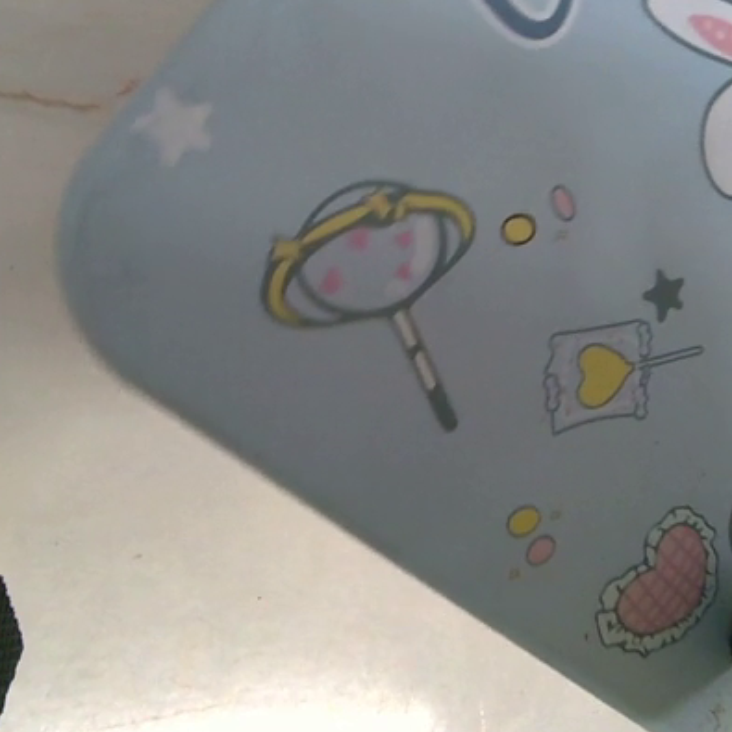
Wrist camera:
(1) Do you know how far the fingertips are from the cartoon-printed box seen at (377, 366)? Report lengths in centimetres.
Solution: 3.3 centimetres
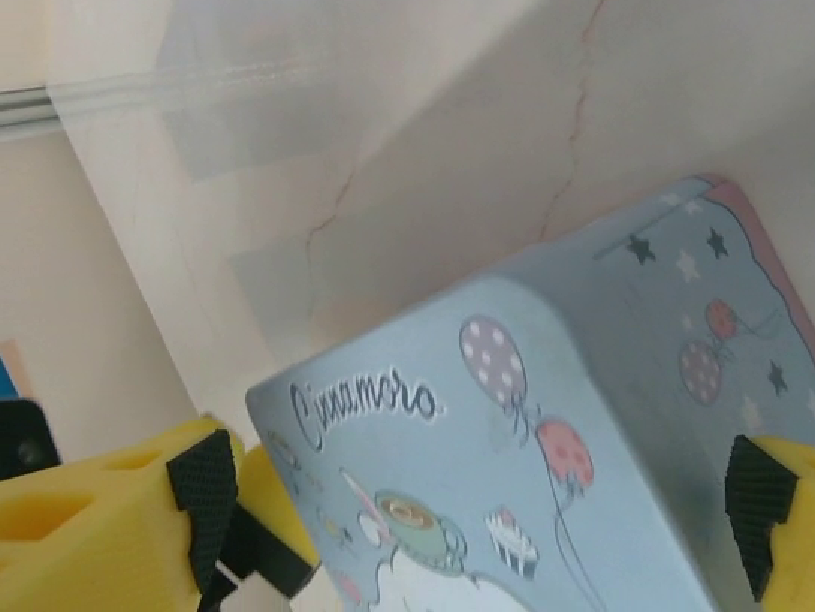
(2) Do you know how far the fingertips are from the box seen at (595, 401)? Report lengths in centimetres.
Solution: 2.1 centimetres
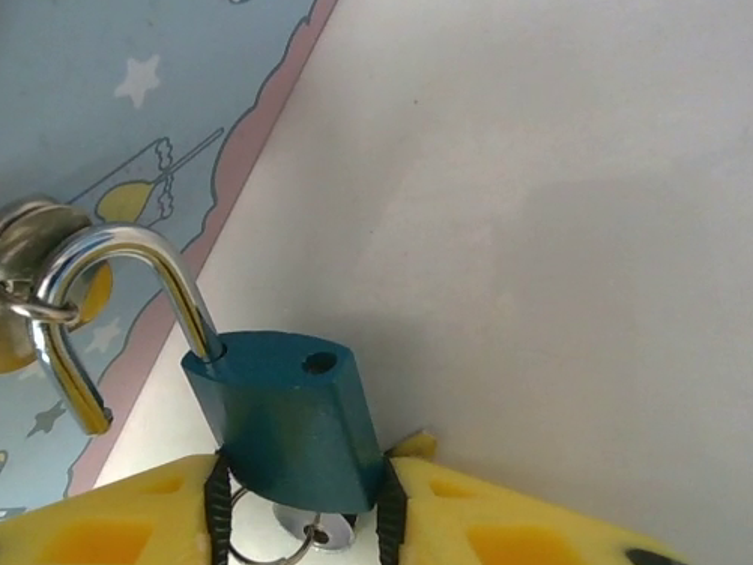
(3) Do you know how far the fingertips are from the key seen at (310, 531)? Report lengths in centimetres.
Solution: 0.8 centimetres
